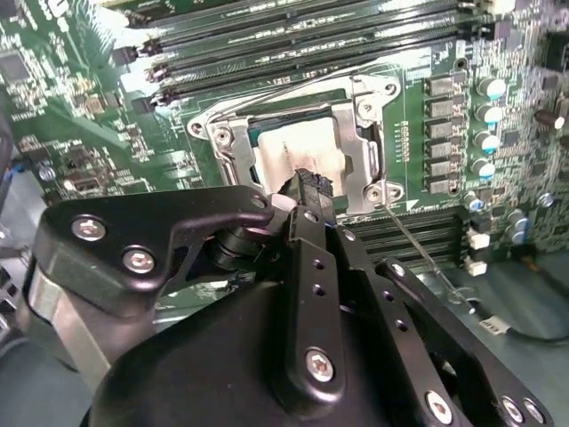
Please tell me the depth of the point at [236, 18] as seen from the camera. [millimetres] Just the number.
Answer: 146
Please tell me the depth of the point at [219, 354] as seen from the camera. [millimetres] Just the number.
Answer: 63
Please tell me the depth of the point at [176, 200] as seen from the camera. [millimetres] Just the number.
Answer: 91
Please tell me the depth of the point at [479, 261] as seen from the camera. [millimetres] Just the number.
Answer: 198
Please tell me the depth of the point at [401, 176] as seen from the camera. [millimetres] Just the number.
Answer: 187
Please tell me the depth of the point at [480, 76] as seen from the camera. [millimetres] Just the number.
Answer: 160
